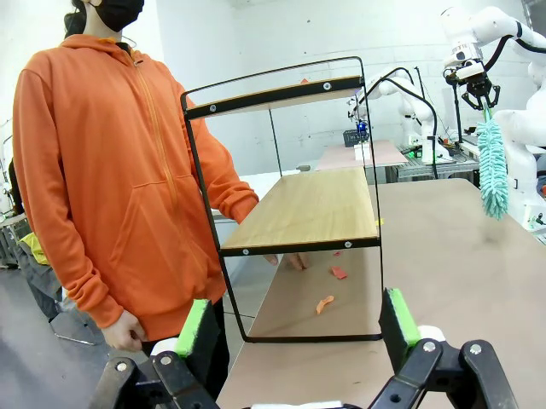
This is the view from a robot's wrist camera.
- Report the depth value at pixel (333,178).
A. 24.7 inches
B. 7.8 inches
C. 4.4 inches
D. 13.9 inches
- A
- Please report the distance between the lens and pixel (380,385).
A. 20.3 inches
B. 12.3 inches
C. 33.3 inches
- B
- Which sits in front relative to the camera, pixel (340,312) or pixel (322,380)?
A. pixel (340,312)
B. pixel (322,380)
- B
